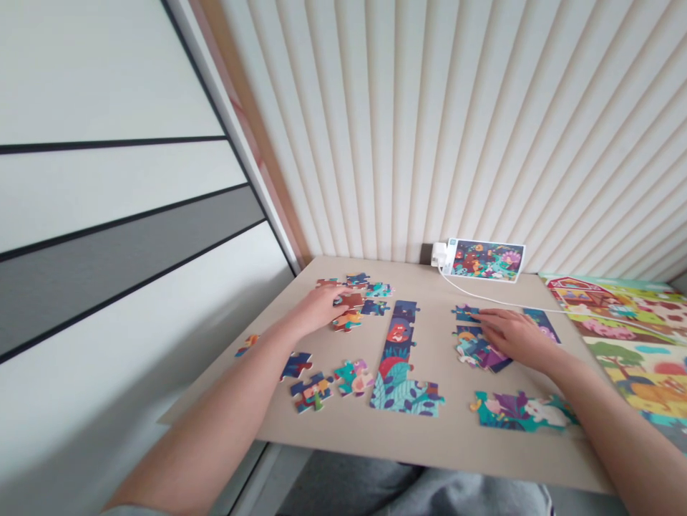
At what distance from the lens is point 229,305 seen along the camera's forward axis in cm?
51.1

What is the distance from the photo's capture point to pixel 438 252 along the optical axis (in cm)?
45.2

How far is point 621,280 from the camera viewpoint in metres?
0.388

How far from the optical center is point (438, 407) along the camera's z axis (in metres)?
0.266

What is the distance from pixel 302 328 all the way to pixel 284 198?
0.376 m

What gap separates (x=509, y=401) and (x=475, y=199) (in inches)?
42.21

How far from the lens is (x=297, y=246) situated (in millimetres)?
654

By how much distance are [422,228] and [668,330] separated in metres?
0.987

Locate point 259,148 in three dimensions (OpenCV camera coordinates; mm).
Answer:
(-149, -272, 472)

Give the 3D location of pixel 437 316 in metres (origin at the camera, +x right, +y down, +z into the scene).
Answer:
(0.178, 0.148, 0.393)

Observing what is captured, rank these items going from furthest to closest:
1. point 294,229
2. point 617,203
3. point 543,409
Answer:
1. point 294,229
2. point 617,203
3. point 543,409

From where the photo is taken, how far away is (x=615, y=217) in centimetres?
31.8

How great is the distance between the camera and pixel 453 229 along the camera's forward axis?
3.662 ft

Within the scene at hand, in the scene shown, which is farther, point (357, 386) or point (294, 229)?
point (294, 229)

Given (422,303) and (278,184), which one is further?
(278,184)

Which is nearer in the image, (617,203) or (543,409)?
(543,409)

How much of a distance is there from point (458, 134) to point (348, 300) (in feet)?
3.177

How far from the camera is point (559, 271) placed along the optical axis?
0.430 metres

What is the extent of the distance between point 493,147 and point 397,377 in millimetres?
1139

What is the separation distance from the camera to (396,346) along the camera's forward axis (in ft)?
1.157

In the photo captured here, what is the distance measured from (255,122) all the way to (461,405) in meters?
0.663

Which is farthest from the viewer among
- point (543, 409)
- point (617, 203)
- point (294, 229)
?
point (294, 229)

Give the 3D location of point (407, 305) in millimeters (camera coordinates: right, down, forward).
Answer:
(129, 126, 431)
